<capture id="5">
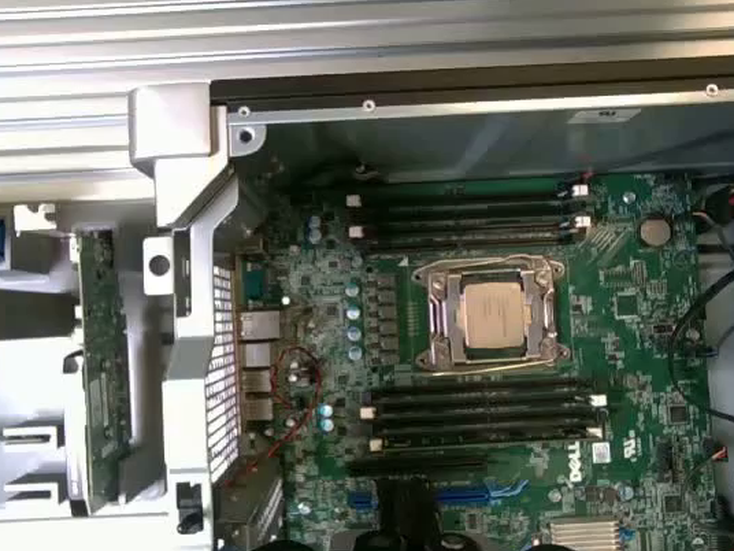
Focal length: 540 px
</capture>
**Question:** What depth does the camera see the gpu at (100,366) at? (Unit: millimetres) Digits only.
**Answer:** 306

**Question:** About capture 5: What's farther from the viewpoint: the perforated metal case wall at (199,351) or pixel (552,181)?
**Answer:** pixel (552,181)

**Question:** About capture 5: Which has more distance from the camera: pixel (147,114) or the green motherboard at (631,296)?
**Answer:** green motherboard at (631,296)

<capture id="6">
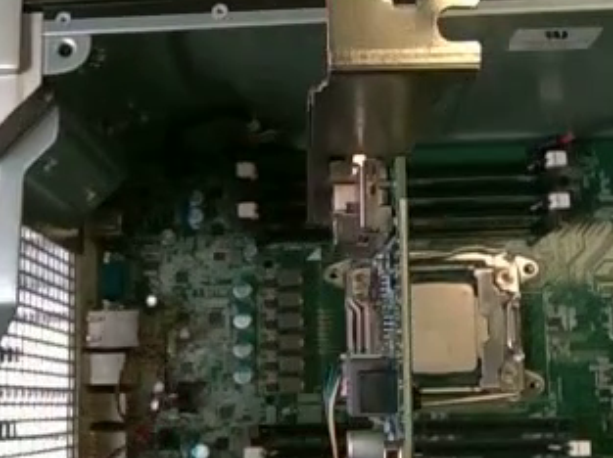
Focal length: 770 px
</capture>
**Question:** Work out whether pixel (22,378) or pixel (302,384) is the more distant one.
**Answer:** pixel (302,384)

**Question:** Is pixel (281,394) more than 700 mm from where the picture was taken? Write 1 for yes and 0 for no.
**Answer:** 0

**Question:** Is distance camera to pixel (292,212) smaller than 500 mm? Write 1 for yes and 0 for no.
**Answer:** 1

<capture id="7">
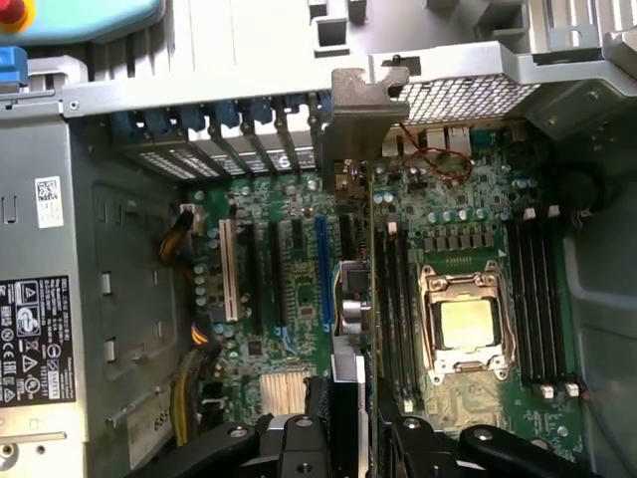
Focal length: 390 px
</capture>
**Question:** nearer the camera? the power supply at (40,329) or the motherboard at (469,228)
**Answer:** power supply

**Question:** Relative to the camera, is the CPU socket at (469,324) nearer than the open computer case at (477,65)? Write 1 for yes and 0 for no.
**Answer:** 0

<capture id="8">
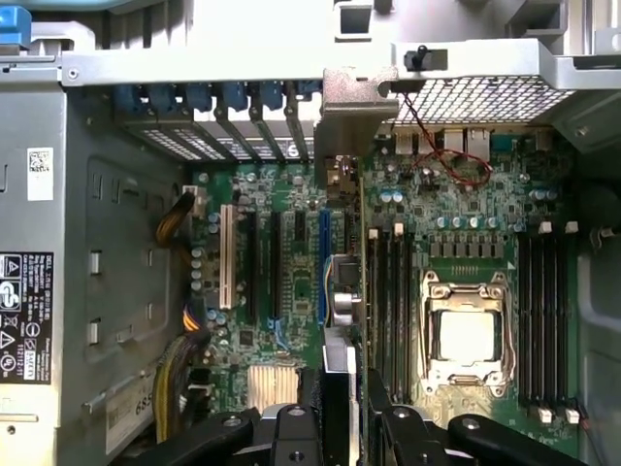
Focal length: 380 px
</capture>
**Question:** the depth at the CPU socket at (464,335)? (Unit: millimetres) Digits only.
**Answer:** 309

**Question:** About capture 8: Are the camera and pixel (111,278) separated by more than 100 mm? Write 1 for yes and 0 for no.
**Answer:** 1

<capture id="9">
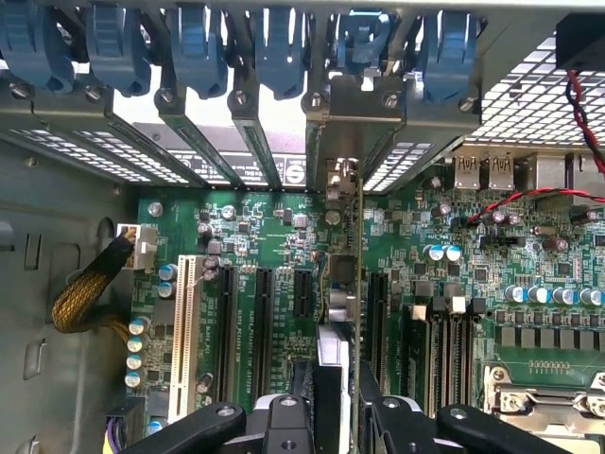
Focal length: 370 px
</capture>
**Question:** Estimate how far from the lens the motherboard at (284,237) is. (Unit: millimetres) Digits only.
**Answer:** 210

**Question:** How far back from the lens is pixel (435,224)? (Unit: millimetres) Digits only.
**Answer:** 209

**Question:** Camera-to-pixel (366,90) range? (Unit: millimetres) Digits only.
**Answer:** 99

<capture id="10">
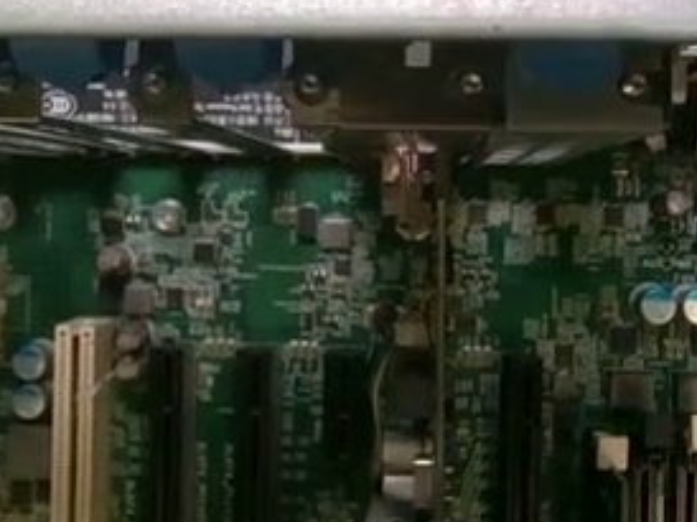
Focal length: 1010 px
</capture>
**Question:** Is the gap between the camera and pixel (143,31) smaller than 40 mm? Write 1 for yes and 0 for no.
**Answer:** 0

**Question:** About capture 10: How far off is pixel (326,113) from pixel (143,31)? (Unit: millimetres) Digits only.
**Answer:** 44

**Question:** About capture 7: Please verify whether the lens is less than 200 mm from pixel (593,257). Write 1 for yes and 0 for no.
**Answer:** 0

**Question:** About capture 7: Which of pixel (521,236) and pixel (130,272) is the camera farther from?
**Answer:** pixel (521,236)

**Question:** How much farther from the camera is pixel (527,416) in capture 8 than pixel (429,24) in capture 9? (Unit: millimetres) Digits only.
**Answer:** 222

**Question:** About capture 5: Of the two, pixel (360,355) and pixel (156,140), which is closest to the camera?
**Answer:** pixel (156,140)

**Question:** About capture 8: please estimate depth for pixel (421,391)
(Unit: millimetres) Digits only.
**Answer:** 316

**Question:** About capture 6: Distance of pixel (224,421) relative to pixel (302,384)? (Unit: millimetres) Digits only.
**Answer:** 42

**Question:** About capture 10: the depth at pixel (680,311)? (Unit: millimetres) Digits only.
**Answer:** 234

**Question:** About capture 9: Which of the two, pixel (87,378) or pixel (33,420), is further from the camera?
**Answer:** pixel (87,378)

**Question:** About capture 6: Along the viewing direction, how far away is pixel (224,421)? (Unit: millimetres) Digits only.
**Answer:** 366

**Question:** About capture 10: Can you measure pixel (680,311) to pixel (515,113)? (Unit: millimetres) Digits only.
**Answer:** 126

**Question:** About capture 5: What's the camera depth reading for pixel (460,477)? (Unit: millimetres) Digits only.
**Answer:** 352

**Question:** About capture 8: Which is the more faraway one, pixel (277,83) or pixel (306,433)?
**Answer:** pixel (277,83)

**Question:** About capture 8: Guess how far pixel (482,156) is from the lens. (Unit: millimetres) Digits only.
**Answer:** 289

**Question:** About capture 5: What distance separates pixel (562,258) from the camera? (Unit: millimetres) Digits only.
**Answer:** 364

